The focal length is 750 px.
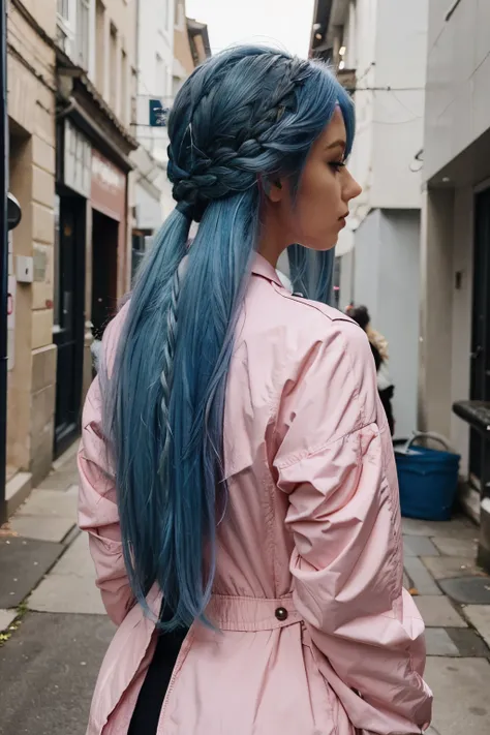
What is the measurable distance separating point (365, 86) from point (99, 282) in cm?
528

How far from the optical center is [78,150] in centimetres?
896

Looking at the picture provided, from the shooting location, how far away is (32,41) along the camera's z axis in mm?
6645

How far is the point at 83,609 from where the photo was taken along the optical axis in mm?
4285

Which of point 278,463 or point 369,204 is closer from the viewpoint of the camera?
point 278,463

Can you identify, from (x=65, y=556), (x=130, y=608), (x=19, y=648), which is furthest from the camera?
(x=65, y=556)

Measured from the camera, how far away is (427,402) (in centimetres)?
759

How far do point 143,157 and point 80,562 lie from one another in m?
12.4

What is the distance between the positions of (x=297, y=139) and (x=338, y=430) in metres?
0.46

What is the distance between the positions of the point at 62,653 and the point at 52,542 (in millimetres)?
1756

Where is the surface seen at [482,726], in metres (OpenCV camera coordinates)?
(0.99, 1.50, 3.13)

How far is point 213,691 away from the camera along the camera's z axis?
1.07m

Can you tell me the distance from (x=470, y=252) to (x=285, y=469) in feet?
21.5

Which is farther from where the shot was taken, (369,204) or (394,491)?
(369,204)

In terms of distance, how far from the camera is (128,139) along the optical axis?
12.2 metres

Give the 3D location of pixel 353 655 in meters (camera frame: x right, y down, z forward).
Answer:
(0.15, 0.39, 1.01)

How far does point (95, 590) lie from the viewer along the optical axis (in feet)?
15.0

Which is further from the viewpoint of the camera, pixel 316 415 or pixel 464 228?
pixel 464 228

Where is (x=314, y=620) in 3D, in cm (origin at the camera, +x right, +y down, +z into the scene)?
(9, 34, 100)

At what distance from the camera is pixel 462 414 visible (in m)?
5.35

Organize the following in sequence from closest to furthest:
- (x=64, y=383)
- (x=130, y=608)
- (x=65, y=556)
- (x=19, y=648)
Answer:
(x=130, y=608) → (x=19, y=648) → (x=65, y=556) → (x=64, y=383)

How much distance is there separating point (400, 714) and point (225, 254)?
0.71 m

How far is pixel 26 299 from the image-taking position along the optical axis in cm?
675
